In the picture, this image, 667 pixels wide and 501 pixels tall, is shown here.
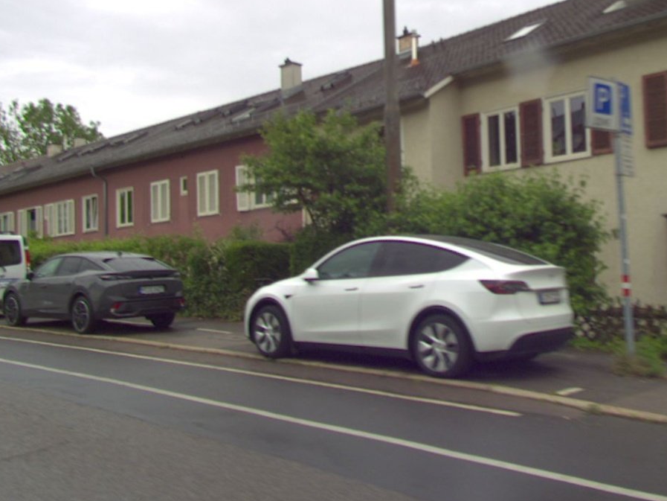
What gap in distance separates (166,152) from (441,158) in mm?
13069

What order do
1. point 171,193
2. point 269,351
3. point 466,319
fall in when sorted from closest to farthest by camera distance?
point 466,319, point 269,351, point 171,193

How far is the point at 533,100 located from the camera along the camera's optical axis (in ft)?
54.0

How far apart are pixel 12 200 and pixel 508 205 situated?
30849 mm

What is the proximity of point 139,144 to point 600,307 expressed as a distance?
2158 centimetres

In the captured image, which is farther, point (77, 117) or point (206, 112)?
point (77, 117)

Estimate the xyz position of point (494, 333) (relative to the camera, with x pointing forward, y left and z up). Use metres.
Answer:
(7.79, -1.72, -0.85)

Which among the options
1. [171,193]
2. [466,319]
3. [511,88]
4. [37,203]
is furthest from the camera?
[37,203]

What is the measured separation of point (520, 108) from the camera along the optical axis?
16.7 metres

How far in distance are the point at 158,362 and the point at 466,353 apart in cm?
475

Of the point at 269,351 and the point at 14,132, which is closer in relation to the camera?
the point at 269,351

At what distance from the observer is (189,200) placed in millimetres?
26645

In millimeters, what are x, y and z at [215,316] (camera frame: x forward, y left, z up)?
(16648, 2566, -1412)

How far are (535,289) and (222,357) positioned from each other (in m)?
4.73

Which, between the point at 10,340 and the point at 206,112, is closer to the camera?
the point at 10,340

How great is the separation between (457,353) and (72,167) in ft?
90.9

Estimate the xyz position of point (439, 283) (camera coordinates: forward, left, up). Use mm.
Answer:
(8238, -1192, -360)

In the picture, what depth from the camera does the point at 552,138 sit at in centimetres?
1628

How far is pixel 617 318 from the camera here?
1036cm

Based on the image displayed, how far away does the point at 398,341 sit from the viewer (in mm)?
8665

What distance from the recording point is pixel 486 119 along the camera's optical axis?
693 inches

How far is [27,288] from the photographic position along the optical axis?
15.4 m

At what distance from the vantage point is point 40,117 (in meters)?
59.8
